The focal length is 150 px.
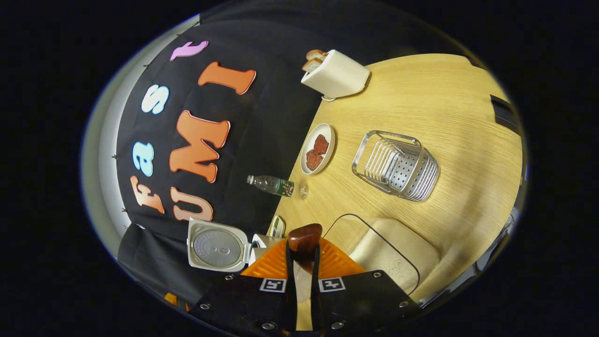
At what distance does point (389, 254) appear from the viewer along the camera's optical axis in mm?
183

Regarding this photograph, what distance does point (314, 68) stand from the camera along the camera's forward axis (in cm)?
35.0

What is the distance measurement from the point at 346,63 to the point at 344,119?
0.712 ft

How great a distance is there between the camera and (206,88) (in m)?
0.524

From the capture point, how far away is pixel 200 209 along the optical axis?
77.2cm

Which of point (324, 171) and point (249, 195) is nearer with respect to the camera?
point (324, 171)

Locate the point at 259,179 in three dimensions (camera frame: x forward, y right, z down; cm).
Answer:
(48.9, -13.9, 3.0)

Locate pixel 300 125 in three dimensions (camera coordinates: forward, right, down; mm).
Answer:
(751, -4, -277)

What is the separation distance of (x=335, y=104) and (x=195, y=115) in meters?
0.666

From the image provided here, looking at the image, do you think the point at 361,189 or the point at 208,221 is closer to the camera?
the point at 361,189

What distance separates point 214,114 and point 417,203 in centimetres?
83.0

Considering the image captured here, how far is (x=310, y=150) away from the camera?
2.025 ft

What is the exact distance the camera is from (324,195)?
459 mm

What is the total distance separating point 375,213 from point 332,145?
0.278 m

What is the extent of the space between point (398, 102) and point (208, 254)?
2.497ft

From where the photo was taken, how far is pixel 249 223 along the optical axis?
0.914m

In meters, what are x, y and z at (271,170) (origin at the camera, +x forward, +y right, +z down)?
(0.806, -0.162, -0.011)

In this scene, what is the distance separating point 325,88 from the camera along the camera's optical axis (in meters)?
0.435

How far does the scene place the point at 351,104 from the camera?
0.436m

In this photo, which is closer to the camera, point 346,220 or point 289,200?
point 346,220

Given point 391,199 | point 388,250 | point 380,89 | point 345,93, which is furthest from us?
point 345,93

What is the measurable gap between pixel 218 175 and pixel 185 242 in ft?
2.522

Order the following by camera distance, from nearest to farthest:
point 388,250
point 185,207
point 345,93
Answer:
point 388,250 < point 345,93 < point 185,207
